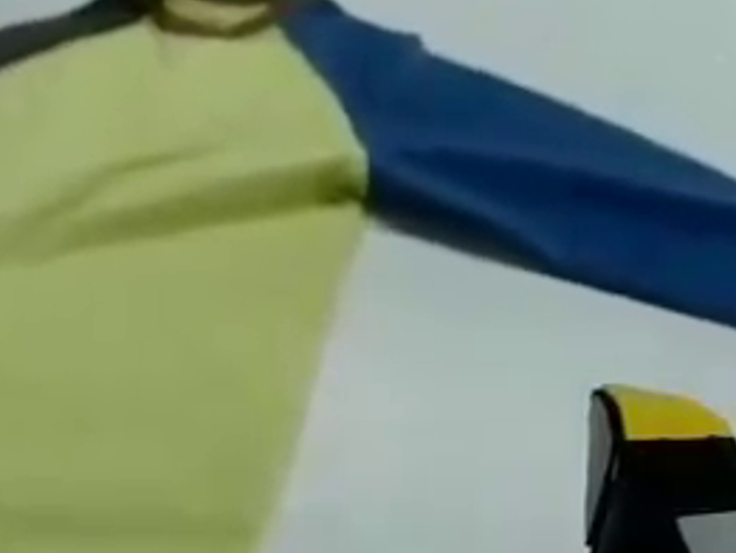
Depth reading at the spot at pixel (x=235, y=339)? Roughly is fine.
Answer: about 255 mm
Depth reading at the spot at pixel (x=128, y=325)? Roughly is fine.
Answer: about 259 mm
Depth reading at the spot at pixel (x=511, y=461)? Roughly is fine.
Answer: about 222 mm
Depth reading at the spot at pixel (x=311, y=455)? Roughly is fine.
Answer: about 226 mm
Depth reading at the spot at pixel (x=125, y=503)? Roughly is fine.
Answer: about 210 mm
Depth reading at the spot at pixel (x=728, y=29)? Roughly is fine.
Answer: about 386 mm
